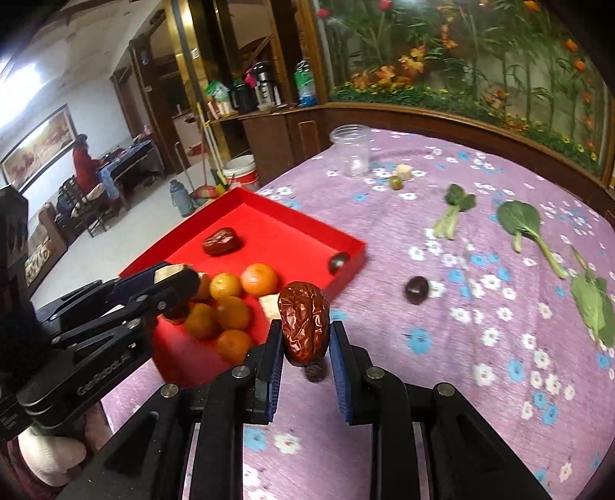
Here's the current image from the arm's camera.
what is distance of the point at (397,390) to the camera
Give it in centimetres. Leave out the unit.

7

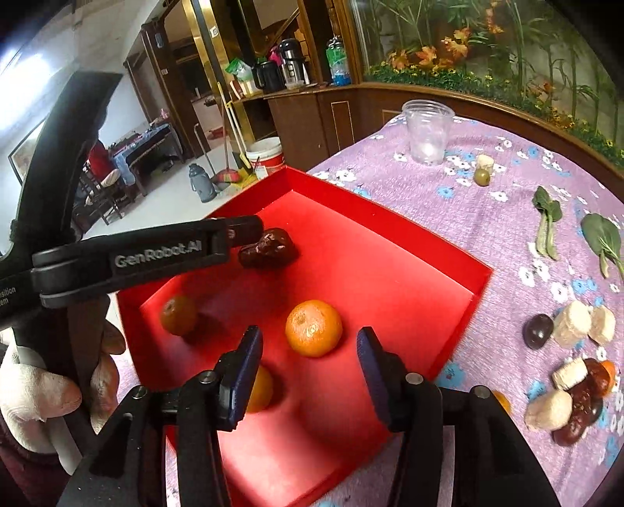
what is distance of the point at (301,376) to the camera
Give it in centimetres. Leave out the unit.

15

